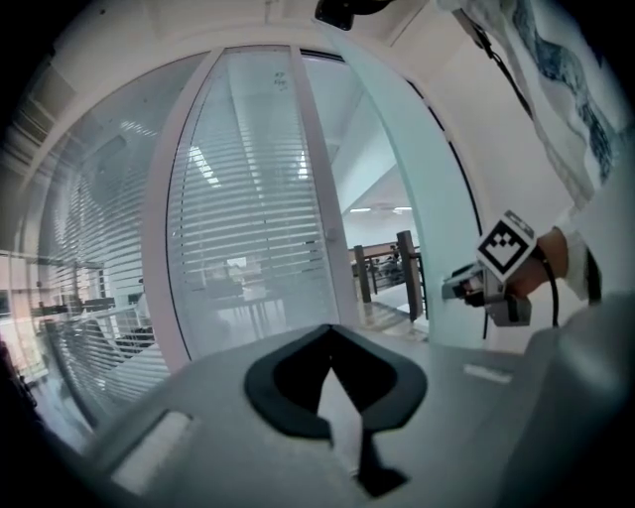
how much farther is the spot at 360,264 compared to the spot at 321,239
2.56 m
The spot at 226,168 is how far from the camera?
0.29 m
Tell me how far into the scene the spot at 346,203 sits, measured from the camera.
3.00 m
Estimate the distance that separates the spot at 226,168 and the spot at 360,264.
2.82 m
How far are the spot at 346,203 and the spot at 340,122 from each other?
1.58 m
